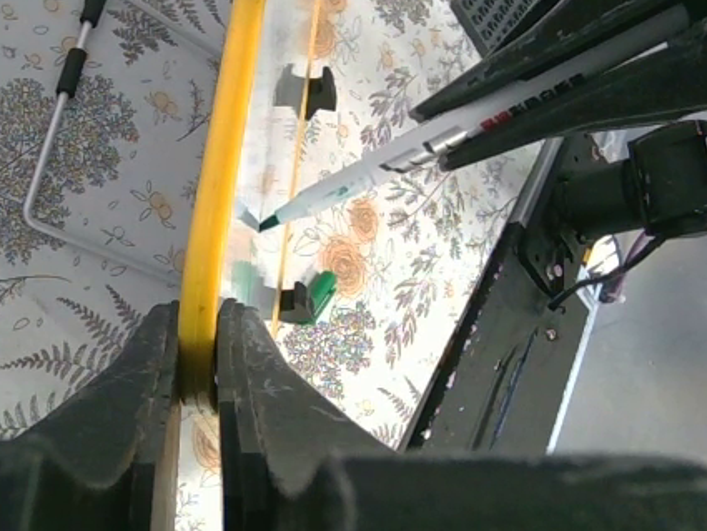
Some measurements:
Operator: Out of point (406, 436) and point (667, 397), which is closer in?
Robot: point (406, 436)
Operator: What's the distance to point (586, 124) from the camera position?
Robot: 7.6 in
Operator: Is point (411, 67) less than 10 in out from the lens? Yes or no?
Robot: no
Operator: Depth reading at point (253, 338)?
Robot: 4.6 in
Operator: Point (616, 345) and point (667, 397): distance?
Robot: 4.0 in
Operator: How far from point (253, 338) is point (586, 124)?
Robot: 4.6 in
